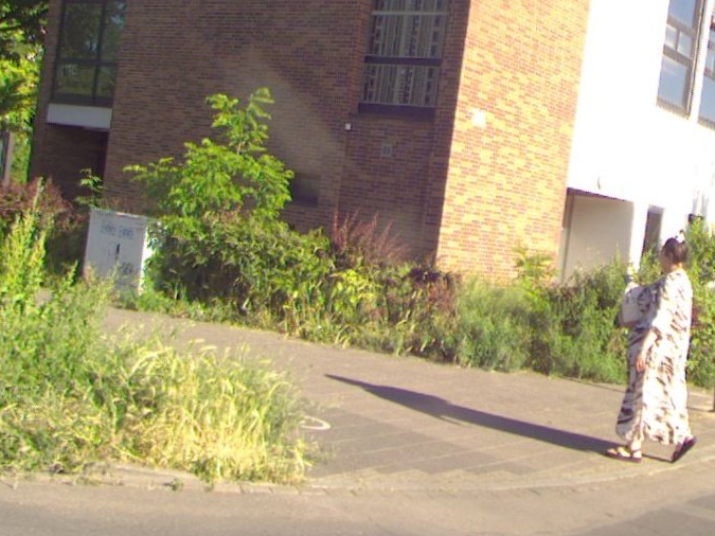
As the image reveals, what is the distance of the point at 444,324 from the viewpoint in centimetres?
1177

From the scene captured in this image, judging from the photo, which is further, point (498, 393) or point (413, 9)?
point (413, 9)

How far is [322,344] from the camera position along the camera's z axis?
39.1 ft

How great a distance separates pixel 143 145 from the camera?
20.3 m

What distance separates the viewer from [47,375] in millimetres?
6387

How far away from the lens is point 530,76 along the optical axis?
16.9 m

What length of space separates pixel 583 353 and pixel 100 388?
20.8 feet

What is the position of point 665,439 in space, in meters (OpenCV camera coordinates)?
(2.35, 1.26, 7.74)

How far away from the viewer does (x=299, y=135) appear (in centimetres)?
1776

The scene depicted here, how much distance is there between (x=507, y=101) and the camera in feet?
54.3

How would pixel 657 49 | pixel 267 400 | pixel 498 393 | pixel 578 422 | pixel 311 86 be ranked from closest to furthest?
1. pixel 267 400
2. pixel 578 422
3. pixel 498 393
4. pixel 311 86
5. pixel 657 49

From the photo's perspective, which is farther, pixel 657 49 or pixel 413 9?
pixel 657 49

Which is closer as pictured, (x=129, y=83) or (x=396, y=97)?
(x=396, y=97)

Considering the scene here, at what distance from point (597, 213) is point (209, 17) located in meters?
8.47

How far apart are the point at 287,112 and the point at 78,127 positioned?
29.1 ft

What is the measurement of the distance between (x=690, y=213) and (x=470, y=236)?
8.86m

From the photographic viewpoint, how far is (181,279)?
13.4 metres

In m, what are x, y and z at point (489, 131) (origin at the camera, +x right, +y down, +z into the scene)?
(2.11, -2.07, 16.32)

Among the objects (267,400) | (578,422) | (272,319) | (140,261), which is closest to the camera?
(267,400)

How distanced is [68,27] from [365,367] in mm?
17473

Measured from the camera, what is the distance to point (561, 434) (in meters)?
8.61

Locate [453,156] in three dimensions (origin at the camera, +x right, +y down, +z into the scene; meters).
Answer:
(1.49, -1.63, 15.72)

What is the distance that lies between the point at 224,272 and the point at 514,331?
3698 millimetres
